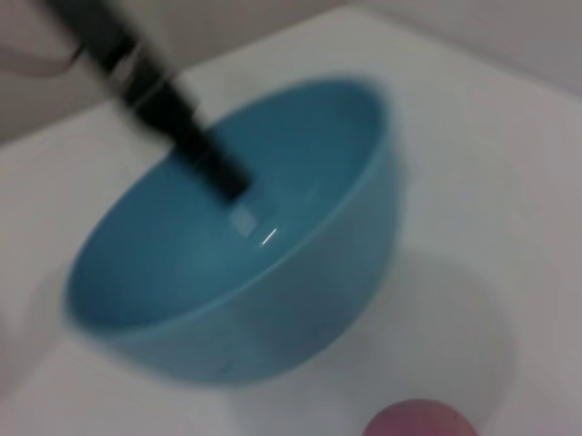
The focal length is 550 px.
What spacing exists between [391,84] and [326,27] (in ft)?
0.57

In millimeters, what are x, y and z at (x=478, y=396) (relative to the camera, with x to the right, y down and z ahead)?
(91, 89, 277)

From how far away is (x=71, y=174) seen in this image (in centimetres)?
51.8

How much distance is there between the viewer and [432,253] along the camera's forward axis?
355mm

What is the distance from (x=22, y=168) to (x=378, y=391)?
1.400ft

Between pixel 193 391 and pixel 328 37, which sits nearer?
pixel 193 391

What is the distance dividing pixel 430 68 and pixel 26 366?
1.399 feet

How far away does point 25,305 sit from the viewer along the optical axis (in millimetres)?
393

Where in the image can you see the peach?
(417, 420)

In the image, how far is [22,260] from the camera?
1.421 ft

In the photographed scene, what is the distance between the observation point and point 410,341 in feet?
1.01

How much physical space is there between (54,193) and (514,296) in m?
0.39

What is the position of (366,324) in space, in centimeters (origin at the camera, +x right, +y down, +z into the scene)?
(4.1, 6.2, 32.3)

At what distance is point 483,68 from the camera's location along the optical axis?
1.686 ft

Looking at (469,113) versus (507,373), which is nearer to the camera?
(507,373)

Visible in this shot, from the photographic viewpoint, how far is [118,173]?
50.4 cm

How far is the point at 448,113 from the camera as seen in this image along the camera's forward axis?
1.551 ft

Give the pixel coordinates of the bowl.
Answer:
(273, 300)
